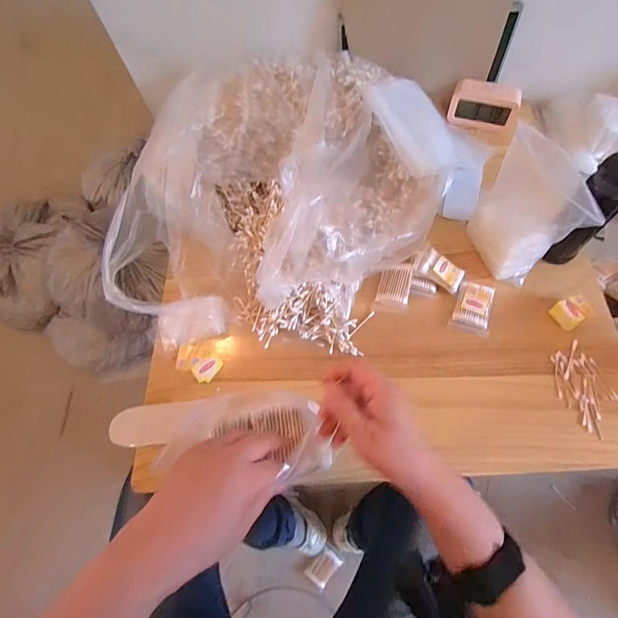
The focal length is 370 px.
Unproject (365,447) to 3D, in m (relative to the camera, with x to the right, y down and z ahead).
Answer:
(0.049, 0.116, 0.312)

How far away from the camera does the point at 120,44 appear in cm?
69.1

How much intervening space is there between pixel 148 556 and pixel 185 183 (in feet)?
1.705

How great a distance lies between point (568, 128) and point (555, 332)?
46.2 cm

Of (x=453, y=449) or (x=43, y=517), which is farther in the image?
(x=43, y=517)

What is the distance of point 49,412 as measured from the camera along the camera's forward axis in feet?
3.806

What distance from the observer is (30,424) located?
3.784 ft

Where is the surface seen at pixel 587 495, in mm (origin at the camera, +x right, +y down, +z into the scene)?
(721, 479, 916)

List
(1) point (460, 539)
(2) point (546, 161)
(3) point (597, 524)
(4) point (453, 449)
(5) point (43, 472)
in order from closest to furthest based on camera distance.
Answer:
(1) point (460, 539) < (2) point (546, 161) < (4) point (453, 449) < (3) point (597, 524) < (5) point (43, 472)

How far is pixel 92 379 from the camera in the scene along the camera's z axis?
1.157 m

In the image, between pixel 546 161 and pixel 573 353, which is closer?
pixel 546 161

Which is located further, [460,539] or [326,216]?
[326,216]

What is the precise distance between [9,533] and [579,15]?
2932 millimetres

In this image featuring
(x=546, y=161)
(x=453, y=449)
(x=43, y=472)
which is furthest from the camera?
(x=43, y=472)

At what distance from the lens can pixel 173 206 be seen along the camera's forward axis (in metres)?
0.617

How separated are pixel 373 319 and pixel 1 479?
1.211 metres

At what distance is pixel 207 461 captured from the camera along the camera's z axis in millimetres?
312

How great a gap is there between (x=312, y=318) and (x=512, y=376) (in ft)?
1.077

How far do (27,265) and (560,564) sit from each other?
1.647 meters

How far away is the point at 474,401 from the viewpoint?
0.540 m

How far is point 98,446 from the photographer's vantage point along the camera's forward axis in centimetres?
122.8

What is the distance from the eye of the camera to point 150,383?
630 mm

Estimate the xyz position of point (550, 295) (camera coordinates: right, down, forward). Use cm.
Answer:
(42.2, -2.5, 60.9)
